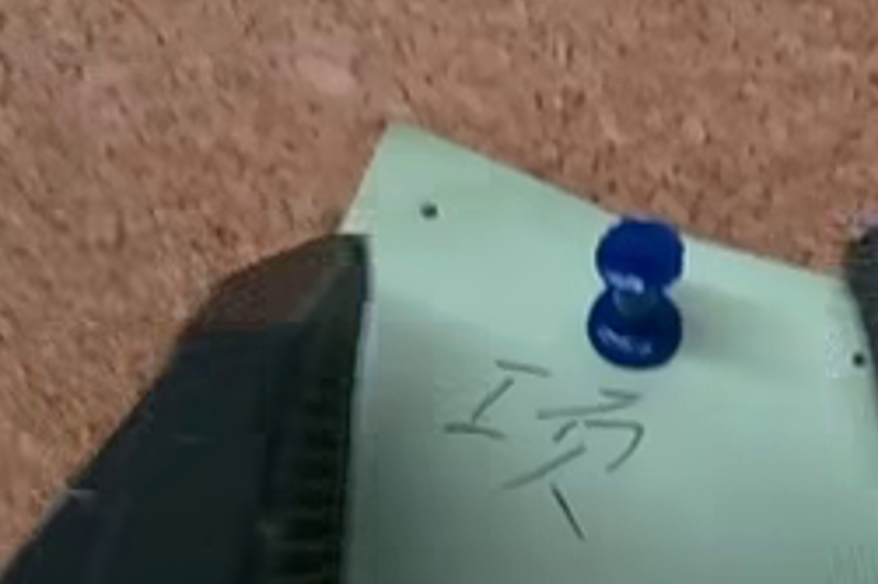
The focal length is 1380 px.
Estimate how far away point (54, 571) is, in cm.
7.3
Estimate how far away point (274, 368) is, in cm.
8.7
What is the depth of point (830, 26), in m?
0.13
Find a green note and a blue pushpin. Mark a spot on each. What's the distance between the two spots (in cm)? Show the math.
Green note: pixel (624, 571), depth ≈ 9.7 cm
Blue pushpin: pixel (634, 326), depth ≈ 10.8 cm
Difference in the image plane ≈ 1.6 cm
Depth difference = 10.8 - 9.7 = 1.1 cm
Total distance = √(difference in the image plane² + depth difference²) = √(1.6² + 1.1²) = 1.9 cm
